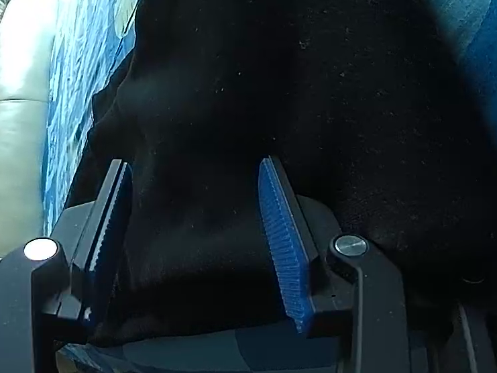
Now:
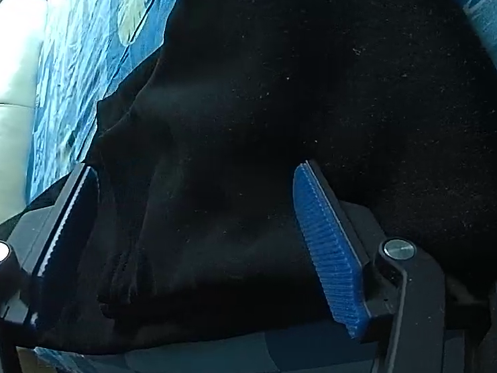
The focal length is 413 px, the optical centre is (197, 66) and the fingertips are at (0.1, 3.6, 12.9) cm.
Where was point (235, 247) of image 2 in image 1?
[201, 240]
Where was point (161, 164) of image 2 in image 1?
[137, 157]
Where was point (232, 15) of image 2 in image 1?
[182, 3]
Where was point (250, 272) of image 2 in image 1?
[215, 266]
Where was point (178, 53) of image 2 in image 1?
[147, 46]
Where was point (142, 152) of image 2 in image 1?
[123, 145]
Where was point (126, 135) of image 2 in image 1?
[111, 129]
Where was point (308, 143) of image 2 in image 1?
[268, 139]
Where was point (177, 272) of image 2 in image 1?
[147, 265]
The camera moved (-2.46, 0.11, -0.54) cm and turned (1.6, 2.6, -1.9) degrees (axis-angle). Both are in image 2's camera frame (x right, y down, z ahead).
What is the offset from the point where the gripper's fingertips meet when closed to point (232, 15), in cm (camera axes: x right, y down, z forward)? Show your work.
Match in image 1: (182, 3)
Lens distortion: small
With the camera's turn undone = (182, 3) rotated by (-1.6, -2.6, 1.9) degrees = (165, 14)
Disparity in x = 165 - 232 = -67 px
Pixels from centre = 165 - 197 = -32 px
Depth = (focal length * move right - pixels from centre * move ahead) / disparity = (413 * (-2.46) - (-32) * (-0.54)) / (-67) = (-1015.98 - 17.28) / (-67) = -1033.26 / (-67) = 15.4 cm
Right of the camera = (x - centre x) * depth / focal length = (232 - 197) * 15.4 / 413 = 1.3 cm
Down from the camera = (y - centre y) * depth / focal length = (15 - 66) * 15.4 / 413 = -1.9 cm
From the fingertips = (right, down, depth) - fingertips = (1.3, -1.9, 15.4) - (0.1, 3.6, 12.9) = (1.2, -5.5, 2.5) cm
Between the fingers? no
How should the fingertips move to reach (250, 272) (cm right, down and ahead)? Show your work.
Match in image 1: (215, 266)
Lens distortion: too large to triangulate
Depth by eye ~ 13.7 cm
Right of the camera ~ 1.9 cm
Down from the camera ~ 7.6 cm
From the fingertips = (right, down, depth) - fingertips = (1.9, 7.6, 13.7) - (0.1, 3.6, 12.9) = (1.8, 4.0, 0.8) cm
Between the fingers? no
